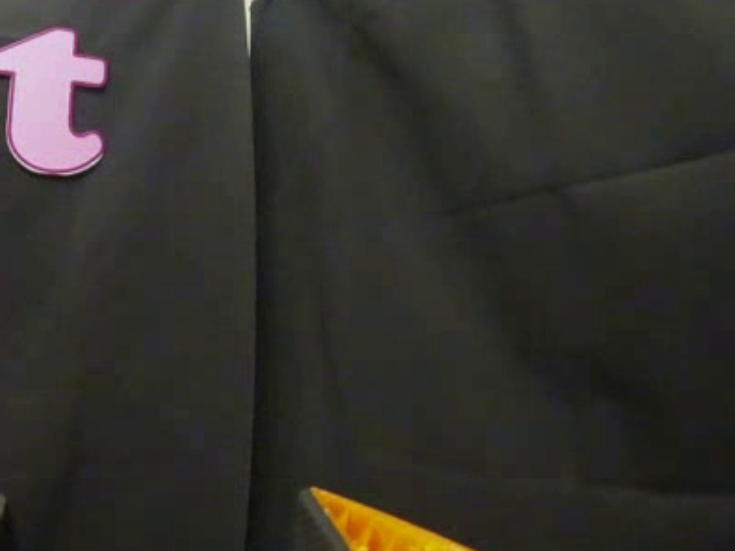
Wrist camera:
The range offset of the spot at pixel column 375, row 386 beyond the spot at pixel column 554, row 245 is 13.2 cm.
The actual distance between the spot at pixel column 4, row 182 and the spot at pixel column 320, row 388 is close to 54.9 cm.
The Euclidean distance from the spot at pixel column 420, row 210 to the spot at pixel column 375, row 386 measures 24.5 cm.
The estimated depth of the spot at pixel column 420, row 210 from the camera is 74.7 cm.
